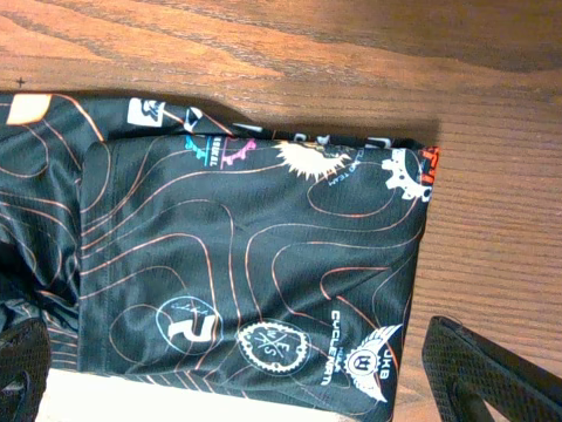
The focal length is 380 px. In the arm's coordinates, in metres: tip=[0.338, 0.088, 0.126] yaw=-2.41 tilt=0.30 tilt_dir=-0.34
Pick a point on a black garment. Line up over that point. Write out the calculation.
Black garment: pixel (203, 240)
Going straight down, the gripper lands at: (266, 238)
Error right in the image ≈ -0.036 m
Error up in the image ≈ -0.003 m
Image right, in the arm's axes = (cos(yaw), sin(yaw)) = (cos(-2.41), sin(-2.41)) = (-0.744, -0.668)
Image up, in the arm's axes = (-sin(yaw), cos(yaw)) = (0.668, -0.744)
Move = error right × image right + error up × image up = -0.036 × (-0.744, -0.668) + (-0.003) × (0.668, -0.744) = (0.025, 0.026) m
Target = tip + move = (0.338, 0.088) + (0.025, 0.026) = (0.363, 0.114) m
Length of the move = √(0.025² + 0.026²) = 0.036 m
Lined up before the move (within 0.02 m)? 0.036 ≥ 0.02, so no
